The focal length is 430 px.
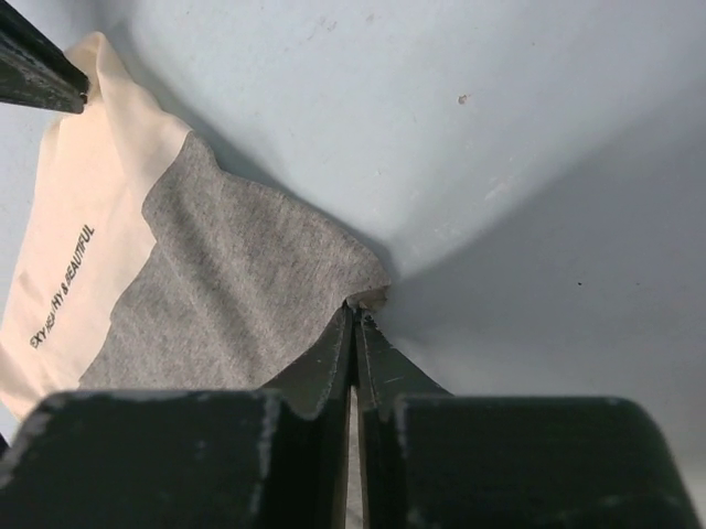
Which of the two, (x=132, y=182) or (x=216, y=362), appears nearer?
(x=132, y=182)

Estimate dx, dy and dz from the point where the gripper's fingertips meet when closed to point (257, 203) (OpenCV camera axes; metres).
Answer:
(-0.033, -0.038, 0.004)

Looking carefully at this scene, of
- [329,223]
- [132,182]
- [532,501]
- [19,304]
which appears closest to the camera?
[532,501]

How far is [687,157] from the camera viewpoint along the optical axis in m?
0.099

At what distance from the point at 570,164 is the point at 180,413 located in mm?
109

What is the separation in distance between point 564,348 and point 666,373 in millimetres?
25

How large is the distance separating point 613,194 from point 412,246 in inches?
2.24

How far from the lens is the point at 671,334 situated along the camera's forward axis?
110 millimetres

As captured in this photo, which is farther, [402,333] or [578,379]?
[402,333]

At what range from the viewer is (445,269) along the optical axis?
0.135 m

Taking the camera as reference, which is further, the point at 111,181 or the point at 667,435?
the point at 111,181

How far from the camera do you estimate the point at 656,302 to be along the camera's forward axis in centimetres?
11.0

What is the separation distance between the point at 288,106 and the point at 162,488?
133 mm

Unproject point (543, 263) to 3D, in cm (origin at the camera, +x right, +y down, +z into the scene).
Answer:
(5.2, 0.1, 12.0)

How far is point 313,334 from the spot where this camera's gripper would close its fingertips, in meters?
0.020

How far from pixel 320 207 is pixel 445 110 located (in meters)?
0.052

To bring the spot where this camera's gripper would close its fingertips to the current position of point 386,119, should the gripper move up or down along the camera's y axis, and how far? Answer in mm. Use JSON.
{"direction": "up", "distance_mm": 60}

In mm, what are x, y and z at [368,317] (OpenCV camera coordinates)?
(4, 17, 132)

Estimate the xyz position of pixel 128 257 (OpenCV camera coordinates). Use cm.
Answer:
(-10.7, -0.2, 20.4)

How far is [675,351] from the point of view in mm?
111

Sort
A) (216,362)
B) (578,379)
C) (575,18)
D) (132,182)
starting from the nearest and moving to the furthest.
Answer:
(575,18), (578,379), (132,182), (216,362)

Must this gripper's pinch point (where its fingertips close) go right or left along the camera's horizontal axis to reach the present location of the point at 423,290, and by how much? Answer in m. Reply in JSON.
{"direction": "right", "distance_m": 0.023}

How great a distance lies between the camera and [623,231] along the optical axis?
10.9 cm

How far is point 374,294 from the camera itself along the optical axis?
144 millimetres

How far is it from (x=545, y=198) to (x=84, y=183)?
20.5 cm

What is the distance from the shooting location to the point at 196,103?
162 millimetres

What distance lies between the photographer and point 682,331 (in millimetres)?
109
